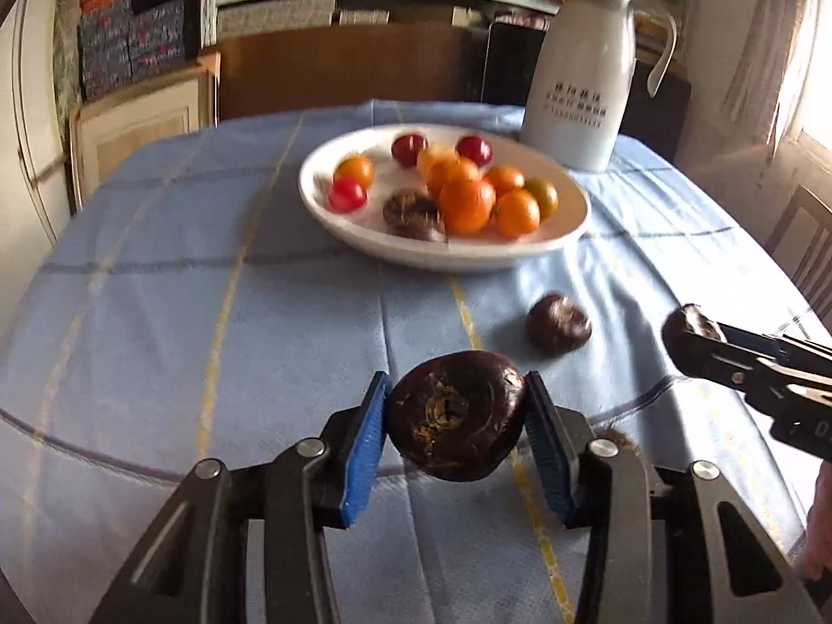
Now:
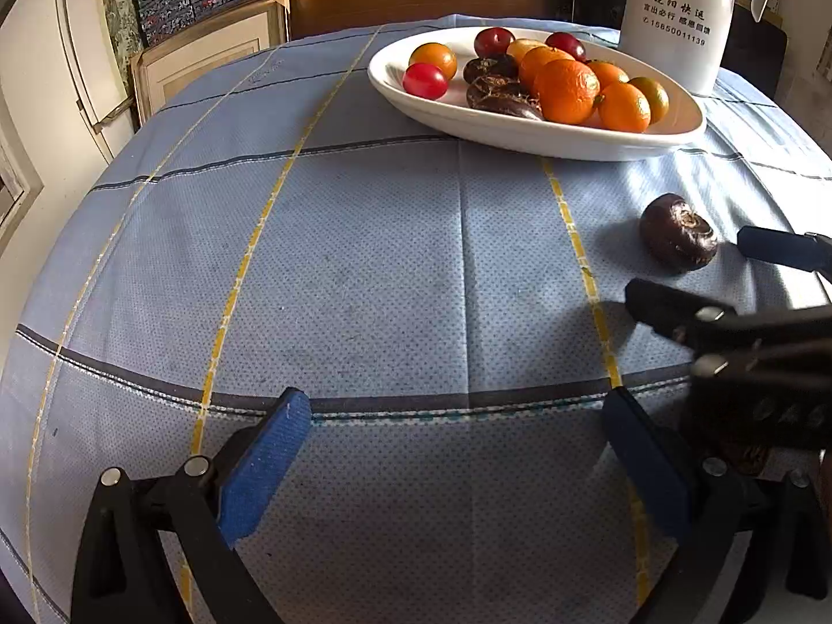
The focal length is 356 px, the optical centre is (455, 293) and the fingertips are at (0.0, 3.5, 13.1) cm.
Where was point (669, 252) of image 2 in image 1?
[549, 343]
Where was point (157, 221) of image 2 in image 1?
[119, 317]
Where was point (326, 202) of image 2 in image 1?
[272, 314]
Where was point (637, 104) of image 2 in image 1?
[528, 211]
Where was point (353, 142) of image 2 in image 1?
[288, 251]
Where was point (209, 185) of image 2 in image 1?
[164, 287]
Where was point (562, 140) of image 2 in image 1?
[462, 260]
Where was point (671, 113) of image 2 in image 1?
[559, 209]
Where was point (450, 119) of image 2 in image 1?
[369, 242]
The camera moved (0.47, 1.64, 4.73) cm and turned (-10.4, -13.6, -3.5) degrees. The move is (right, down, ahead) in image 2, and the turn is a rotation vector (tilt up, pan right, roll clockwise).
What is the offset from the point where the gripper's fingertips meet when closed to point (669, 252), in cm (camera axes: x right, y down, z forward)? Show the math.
In image 1: (549, 343)
Lens distortion: too large to triangulate
Estimated depth ≈ 13.6 cm
Right of the camera ≈ 9.4 cm
Down from the camera ≈ -1.8 cm
Offset = (right, down, depth) - fingertips = (9.4, -1.8, 13.6) - (0.0, 3.5, 13.1) = (9.4, -5.3, 0.5) cm
Between the fingers? no
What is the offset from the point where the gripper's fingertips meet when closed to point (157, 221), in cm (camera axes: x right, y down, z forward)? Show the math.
In image 1: (119, 317)
Lens distortion: too large to triangulate
Estimated depth ≈ 17.3 cm
Right of the camera ≈ -20.1 cm
Down from the camera ≈ -4.8 cm
Offset = (right, down, depth) - fingertips = (-20.1, -4.8, 17.3) - (0.0, 3.5, 13.1) = (-20.1, -8.3, 4.2) cm
Between the fingers? no
